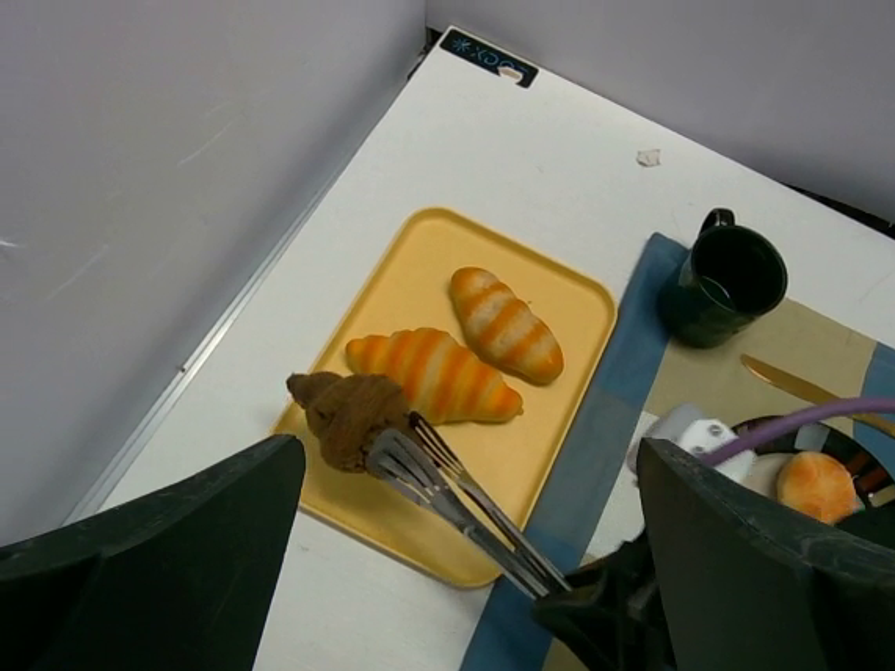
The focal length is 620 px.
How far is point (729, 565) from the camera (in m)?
0.09
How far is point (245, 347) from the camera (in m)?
0.54
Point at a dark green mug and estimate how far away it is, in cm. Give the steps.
Pixel: (724, 286)
Endpoints: (686, 345), (760, 233)
Size in the image = √((760 − 686)² + (345 − 233)²) = 134 px
Real size ≈ 11.9 cm
Distance = focal length × real size ÷ size in the image = 620 × 11.9 ÷ 134 = 55.1 cm
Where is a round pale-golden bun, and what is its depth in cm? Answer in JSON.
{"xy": [815, 483], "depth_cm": 51.6}
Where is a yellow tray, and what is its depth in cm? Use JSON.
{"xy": [541, 455], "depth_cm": 53.8}
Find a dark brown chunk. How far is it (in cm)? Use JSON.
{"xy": [348, 420], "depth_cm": 39.4}
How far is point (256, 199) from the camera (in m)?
0.55
